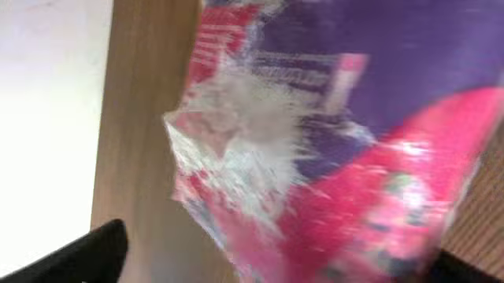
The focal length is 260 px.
Relative to the gripper, how far over to the left or right is the crinkled packet? -> Right: 0.8 inches.
Looking at the wrist feed, should the fingers be moved up or down to point at the crinkled packet? -> Up.
